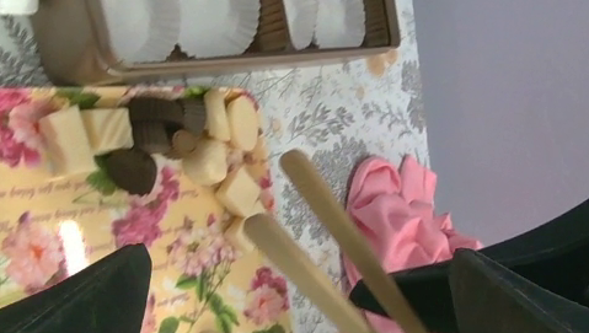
- camera-nearest of point [296, 105] and point [430, 63]: point [296, 105]
- point [210, 35] range from camera (centimetres): 38.1
- point [148, 1] camera depth (centimetres): 34.8
- point [421, 236] depth value (centimetres): 49.5
